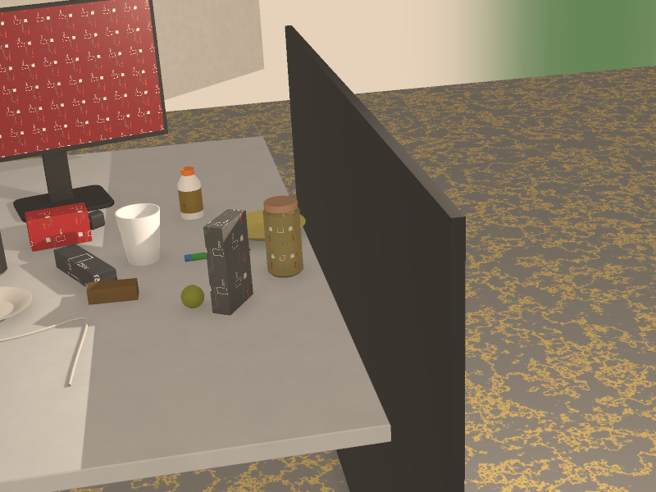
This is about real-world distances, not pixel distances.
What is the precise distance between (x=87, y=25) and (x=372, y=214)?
89.9 cm

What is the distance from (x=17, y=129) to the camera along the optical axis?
7.306 ft

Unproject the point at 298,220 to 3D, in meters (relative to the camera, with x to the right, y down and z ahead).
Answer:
(-0.058, -0.050, 1.842)

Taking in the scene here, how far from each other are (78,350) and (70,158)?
119.4 centimetres

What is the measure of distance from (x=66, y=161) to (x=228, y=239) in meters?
0.793

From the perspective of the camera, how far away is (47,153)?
2.277 metres

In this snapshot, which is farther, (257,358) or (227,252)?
(227,252)

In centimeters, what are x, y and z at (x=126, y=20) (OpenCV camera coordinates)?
(-47.4, -53.2, 225.6)

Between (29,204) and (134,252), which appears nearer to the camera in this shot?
(134,252)

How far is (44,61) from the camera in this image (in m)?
2.204

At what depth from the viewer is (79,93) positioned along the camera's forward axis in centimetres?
226.2

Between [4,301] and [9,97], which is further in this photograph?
[9,97]

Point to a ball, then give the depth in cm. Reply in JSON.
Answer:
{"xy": [192, 296], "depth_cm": 174.2}

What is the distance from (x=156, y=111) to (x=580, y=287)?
188.7cm

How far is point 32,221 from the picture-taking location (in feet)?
6.701

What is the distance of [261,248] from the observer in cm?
201.9

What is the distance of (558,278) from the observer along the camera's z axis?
3652 millimetres

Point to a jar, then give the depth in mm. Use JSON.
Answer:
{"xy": [283, 236], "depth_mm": 1833}

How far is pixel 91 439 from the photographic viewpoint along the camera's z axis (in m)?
1.382
